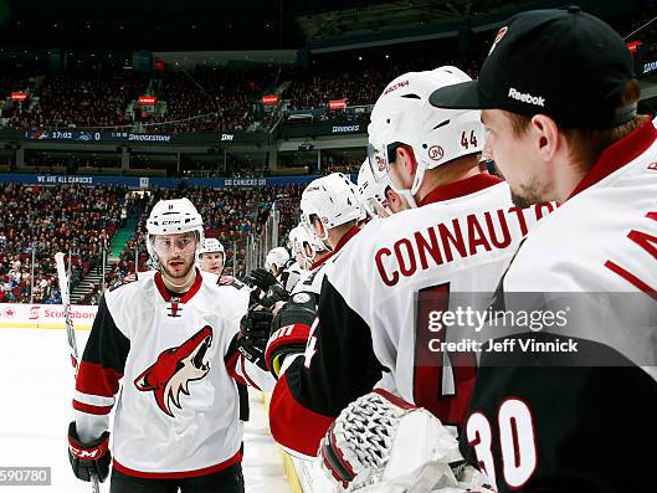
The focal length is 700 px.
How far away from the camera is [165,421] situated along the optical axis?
99.3 inches

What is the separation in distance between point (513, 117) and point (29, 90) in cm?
2938

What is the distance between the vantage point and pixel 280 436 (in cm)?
131

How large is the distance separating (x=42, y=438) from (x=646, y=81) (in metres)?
12.5

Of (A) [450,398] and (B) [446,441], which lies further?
(A) [450,398]

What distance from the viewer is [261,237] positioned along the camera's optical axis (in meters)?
8.59

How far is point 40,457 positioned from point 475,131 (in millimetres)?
4180

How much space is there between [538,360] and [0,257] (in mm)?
15916

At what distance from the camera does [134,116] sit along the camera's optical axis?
26196 millimetres

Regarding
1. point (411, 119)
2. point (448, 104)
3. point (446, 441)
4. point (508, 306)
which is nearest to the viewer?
point (508, 306)

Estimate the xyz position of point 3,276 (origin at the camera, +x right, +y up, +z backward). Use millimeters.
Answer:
(-6207, -568, -13528)

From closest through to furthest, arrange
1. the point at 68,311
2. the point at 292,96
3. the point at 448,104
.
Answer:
the point at 448,104 < the point at 68,311 < the point at 292,96

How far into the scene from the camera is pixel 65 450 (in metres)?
4.77

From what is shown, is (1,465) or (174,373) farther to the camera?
(1,465)

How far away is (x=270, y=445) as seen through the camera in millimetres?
5086

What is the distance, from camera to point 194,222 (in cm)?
285

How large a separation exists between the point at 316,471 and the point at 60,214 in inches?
785

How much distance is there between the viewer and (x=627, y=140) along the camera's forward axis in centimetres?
77

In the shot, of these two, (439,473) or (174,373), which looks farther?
(174,373)

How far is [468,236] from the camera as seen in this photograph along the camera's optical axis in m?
1.19

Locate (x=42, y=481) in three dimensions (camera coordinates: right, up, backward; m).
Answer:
(-1.67, -1.37, -4.13)

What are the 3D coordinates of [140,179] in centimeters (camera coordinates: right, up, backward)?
(-624, 223, -2350)

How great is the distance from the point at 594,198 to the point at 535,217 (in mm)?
500
